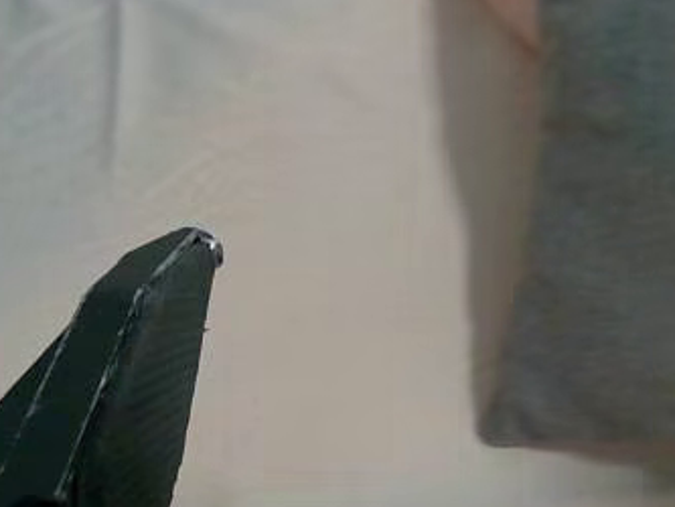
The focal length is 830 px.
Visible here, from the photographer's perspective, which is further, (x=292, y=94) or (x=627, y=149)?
(x=292, y=94)

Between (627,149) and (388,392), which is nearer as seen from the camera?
(627,149)

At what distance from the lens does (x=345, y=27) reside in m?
0.545

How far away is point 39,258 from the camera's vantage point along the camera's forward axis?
493 mm

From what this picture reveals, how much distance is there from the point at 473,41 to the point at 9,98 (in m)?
0.311

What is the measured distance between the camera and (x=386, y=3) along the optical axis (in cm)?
55.1

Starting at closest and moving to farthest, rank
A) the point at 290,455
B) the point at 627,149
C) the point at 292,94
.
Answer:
1. the point at 627,149
2. the point at 290,455
3. the point at 292,94

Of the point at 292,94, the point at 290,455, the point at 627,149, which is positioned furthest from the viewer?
the point at 292,94

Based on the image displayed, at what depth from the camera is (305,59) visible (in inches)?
21.17

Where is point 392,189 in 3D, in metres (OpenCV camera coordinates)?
(0.032, -0.037, 0.474)

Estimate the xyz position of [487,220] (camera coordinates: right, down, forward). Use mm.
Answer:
(83, -19, 450)

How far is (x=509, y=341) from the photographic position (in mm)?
383

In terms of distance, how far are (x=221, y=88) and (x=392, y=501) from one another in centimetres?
28.3

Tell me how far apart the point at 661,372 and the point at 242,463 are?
0.203m

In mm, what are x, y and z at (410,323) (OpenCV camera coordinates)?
(39, 35, 433)

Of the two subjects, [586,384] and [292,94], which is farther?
[292,94]

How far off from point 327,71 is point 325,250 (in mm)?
131

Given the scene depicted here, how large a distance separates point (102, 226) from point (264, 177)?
99mm

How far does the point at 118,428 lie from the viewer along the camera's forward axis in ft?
0.266

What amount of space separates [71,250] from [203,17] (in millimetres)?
192

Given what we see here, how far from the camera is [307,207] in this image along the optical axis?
1.575 ft

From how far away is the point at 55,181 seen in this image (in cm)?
52.1

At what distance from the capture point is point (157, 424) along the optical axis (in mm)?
92
